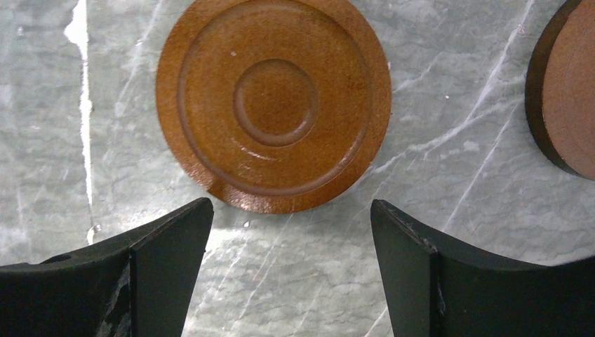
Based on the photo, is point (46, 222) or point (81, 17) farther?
point (46, 222)

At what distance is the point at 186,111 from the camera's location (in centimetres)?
14.3

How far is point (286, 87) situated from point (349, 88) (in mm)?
30

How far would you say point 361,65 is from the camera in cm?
14.0

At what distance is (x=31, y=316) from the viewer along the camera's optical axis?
0.054 m

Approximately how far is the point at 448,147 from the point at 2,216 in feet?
0.789

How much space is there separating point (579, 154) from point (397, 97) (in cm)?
9.9

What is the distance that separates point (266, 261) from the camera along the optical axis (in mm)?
173

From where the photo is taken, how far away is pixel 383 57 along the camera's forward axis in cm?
13.8

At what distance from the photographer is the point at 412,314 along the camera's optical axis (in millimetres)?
93

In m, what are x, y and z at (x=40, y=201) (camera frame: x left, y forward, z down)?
(0.140, 0.160, 0.018)

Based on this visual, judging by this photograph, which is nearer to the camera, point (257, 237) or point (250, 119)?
point (250, 119)

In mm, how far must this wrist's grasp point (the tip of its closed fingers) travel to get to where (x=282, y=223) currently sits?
23

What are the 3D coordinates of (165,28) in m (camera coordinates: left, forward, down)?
(0.065, 0.143, -0.066)

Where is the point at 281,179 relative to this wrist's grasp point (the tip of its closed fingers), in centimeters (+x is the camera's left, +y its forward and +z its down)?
(0.5, 0.6, -1.2)

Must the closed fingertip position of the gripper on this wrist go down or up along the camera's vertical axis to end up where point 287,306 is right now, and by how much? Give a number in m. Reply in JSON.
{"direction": "down", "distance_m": 0.064}

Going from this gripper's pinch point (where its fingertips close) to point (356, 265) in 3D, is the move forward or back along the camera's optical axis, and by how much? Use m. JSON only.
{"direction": "forward", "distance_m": 0.027}

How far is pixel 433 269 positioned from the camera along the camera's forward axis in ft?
0.257

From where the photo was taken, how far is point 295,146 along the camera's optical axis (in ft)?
0.498

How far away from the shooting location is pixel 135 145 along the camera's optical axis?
0.509 feet

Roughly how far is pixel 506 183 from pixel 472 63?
69 millimetres

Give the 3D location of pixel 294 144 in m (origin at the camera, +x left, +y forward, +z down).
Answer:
(0.004, 0.152, -0.011)

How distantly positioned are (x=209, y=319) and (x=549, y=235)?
0.677 feet

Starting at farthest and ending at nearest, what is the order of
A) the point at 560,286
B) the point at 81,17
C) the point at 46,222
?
the point at 46,222
the point at 81,17
the point at 560,286

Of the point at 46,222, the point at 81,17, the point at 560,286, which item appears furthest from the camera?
the point at 46,222

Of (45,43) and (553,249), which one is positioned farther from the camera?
(553,249)

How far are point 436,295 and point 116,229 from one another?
162 mm
